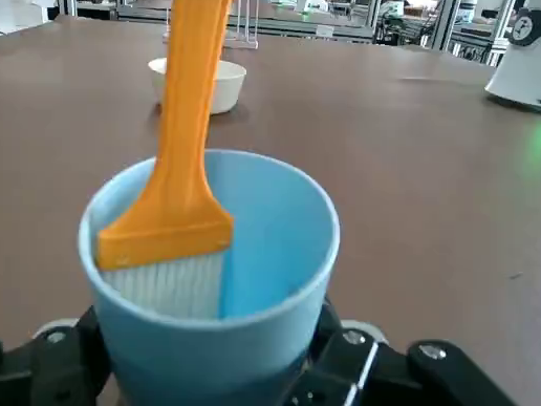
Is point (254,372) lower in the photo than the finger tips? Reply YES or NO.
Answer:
YES
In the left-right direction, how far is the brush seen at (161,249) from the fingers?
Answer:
1.1 cm left
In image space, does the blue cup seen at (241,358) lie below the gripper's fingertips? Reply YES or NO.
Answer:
YES
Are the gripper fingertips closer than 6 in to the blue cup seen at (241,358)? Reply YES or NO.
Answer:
YES
